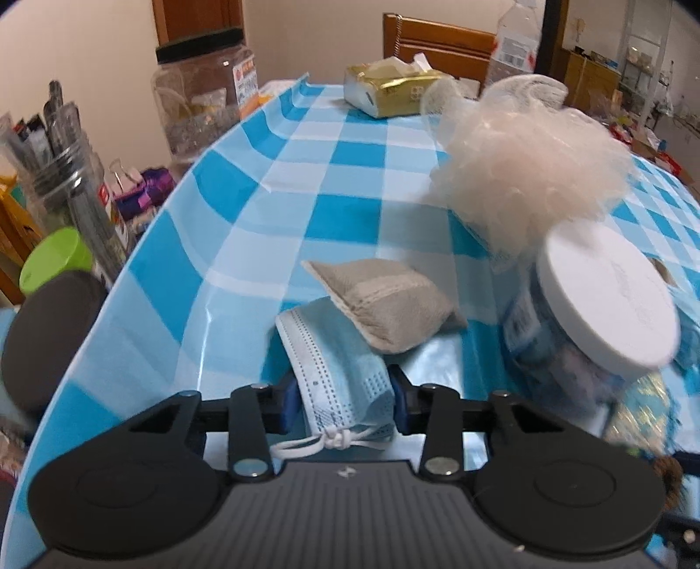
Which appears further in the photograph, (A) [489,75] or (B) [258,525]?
(A) [489,75]

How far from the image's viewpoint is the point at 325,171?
290mm

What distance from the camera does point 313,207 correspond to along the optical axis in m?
0.255

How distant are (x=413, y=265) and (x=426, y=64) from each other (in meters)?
0.359

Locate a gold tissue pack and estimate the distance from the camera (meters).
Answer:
[390, 92], 0.352 meters

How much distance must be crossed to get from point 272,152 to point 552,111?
0.859 ft

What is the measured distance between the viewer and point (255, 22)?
138.7 cm

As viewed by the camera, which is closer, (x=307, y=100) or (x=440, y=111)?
(x=440, y=111)

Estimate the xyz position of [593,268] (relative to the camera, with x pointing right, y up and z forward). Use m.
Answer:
(0.122, 0.012, 0.127)

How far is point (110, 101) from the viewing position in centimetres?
70.9

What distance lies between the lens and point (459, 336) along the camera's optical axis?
0.183m

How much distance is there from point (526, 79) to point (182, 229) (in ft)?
0.806

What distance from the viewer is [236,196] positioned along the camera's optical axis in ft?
0.806

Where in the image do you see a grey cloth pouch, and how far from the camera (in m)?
(385, 302), 0.134 m

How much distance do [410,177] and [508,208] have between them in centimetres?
14.6

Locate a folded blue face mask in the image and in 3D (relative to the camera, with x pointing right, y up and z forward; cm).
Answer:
(337,363), at (-0.4, -2.8, 12.7)

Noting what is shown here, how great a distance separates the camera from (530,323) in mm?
146

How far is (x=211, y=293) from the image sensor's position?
19.3 centimetres

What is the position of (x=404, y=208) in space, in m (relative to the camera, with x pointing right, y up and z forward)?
(0.047, 0.069, 0.257)

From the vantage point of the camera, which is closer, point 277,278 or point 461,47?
point 277,278
